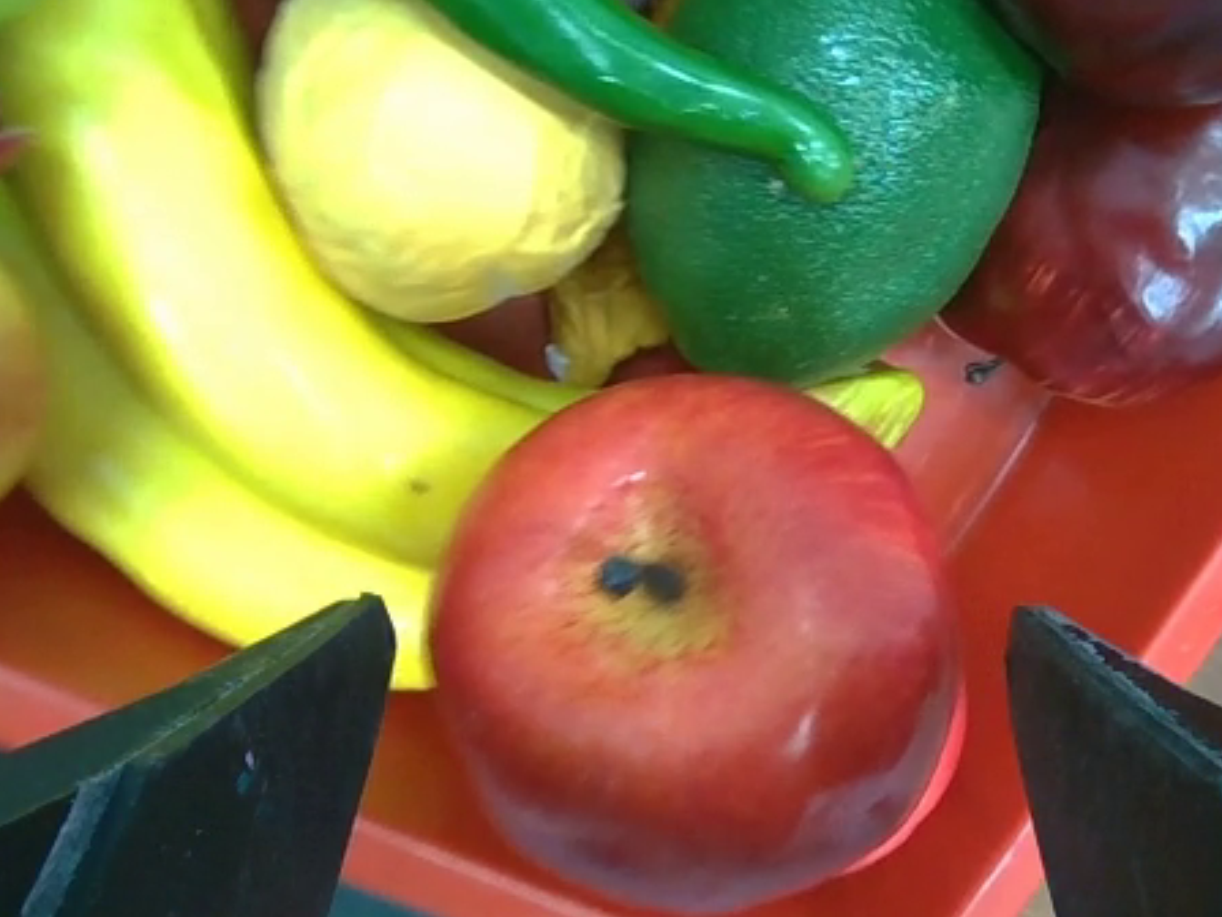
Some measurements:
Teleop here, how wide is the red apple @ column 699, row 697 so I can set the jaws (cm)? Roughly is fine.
That'd be about 7cm.
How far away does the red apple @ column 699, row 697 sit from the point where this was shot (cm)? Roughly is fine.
Around 13cm.
